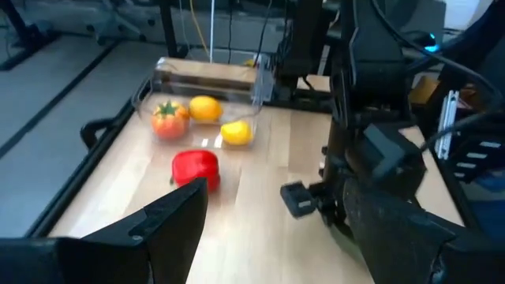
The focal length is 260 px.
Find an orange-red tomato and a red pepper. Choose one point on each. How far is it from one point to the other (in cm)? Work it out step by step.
Orange-red tomato: at (170, 114), depth ≈ 52.8 cm
Red pepper: at (195, 164), depth ≈ 43.5 cm
Difference in the image plane ≈ 12.0 cm
Depth difference = 52.8 - 43.5 = 9.3 cm
Straight-line distance = √(difference in the image plane² + depth difference²) = √(12.0² + 9.3²) = 15.2 cm
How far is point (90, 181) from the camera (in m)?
0.480
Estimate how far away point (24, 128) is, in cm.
172.6
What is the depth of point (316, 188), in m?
0.372
